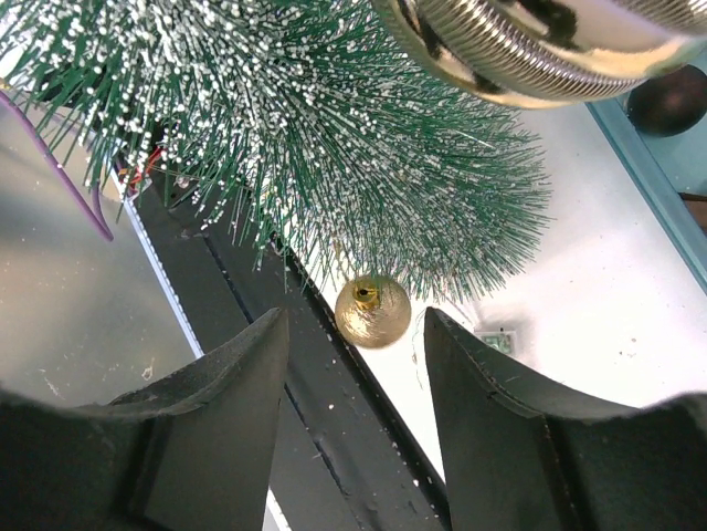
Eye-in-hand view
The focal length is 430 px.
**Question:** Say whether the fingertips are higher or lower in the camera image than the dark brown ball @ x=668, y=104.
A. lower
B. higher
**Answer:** A

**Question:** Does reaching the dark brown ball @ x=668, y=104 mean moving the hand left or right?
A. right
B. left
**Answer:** A

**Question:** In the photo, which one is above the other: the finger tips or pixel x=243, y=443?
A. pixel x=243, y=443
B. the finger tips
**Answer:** B

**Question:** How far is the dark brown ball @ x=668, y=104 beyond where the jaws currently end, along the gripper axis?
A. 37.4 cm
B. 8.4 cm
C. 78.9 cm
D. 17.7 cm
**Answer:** D

